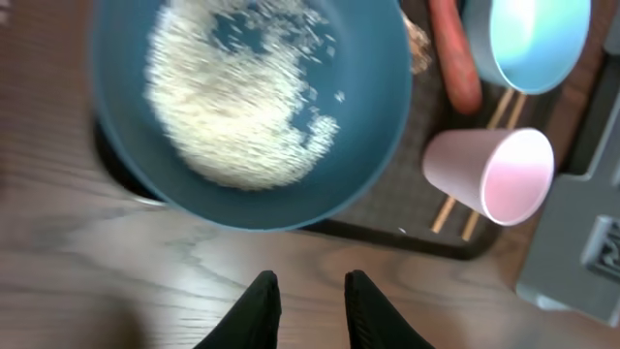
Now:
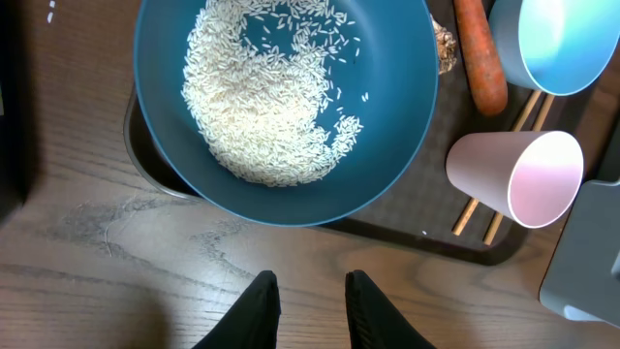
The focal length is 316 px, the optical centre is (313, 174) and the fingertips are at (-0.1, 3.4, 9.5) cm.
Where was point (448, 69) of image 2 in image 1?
[422, 68]
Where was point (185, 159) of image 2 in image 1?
[151, 165]
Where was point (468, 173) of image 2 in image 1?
[444, 171]
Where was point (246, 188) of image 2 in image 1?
[219, 192]
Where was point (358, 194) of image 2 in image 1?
[336, 195]
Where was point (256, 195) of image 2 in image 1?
[230, 199]
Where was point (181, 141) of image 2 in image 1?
[147, 145]
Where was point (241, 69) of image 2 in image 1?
[211, 70]
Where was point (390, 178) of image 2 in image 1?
[366, 178]
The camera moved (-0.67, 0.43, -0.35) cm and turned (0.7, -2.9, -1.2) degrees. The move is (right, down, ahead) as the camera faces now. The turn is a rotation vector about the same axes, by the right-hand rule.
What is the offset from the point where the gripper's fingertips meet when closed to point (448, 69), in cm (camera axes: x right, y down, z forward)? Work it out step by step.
In image 1: (422, 68)
Lens distortion: small
Without the rotation = (422, 68) rotated by (-0.7, 2.9, 1.2) degrees = (442, 73)
Parallax in x = 442 − 448 = -6 px, too small to triangulate
Depth ≈ 27.0 cm
Right of the camera = (x − centre x) × depth / focal length = (448 − 313) × 27.0 / 316 = 11.5 cm
Down from the camera = (y − centre y) × depth / focal length = (69 − 174) × 27.0 / 316 = -9.0 cm
From the fingertips = (right, down, depth) − fingertips = (11.5, -9.0, 27.0) − (-0.1, 3.4, 9.5) = (11.6, -12.4, 17.5) cm
Between the fingers? no
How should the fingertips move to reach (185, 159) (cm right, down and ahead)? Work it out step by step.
In image 1: (151, 165)
Lens distortion: small, but there's too little parallax to triangulate reliably
Depth ≈ 20.2 cm
Right of the camera = (x − centre x) × depth / focal length = (185 − 313) × 20.2 / 316 = -8.2 cm
Down from the camera = (y − centre y) × depth / focal length = (159 − 174) × 20.2 / 316 = -1.0 cm
From the fingertips = (right, down, depth) − fingertips = (-8.2, -1.0, 20.2) − (-0.1, 3.4, 9.5) = (-8.1, -4.4, 10.7) cm
Between the fingers? no
